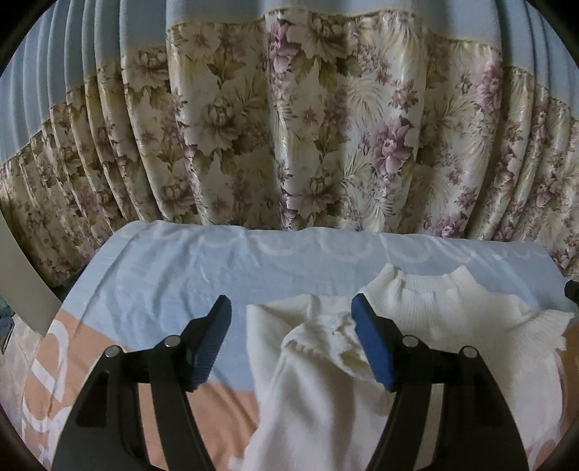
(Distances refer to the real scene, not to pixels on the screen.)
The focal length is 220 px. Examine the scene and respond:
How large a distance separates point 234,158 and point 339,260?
369 mm

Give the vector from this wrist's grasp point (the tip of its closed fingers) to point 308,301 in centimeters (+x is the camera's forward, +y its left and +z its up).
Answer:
(11.5, -2.1, -3.8)

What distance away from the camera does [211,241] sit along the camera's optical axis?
339mm

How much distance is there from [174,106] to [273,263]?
0.379 meters

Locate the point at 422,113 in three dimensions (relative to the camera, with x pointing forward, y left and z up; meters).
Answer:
(0.323, -0.253, 0.238)

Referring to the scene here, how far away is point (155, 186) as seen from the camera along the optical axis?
53.2cm

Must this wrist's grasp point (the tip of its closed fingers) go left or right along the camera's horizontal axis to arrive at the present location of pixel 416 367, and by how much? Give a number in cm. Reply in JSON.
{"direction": "right", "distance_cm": 4.3}

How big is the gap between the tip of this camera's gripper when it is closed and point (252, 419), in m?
0.138

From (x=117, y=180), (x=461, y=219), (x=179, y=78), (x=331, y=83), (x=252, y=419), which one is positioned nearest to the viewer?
(x=252, y=419)

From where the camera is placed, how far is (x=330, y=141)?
490 mm

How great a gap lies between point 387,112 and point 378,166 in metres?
0.120

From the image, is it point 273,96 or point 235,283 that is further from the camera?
point 273,96

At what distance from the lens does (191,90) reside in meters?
0.340

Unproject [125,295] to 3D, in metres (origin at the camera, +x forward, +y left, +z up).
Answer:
(0.252, 0.241, -0.084)

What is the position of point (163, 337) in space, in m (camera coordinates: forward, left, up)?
(0.215, 0.150, -0.118)

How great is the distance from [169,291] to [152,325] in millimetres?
55

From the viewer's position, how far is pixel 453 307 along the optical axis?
0.219m

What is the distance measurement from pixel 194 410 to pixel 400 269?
0.300m

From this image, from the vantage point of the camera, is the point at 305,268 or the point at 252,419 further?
the point at 305,268

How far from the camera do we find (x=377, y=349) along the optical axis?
0.077 metres

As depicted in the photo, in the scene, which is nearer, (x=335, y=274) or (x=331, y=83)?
(x=335, y=274)

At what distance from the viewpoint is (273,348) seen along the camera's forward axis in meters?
0.177

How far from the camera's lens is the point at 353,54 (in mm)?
344

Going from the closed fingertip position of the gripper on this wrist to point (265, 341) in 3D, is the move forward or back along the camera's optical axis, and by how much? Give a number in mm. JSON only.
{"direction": "forward", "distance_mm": 51}

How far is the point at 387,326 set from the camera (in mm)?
83

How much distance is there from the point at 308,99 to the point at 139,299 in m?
0.465

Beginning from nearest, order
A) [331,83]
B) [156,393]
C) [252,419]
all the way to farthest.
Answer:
[156,393] < [252,419] < [331,83]
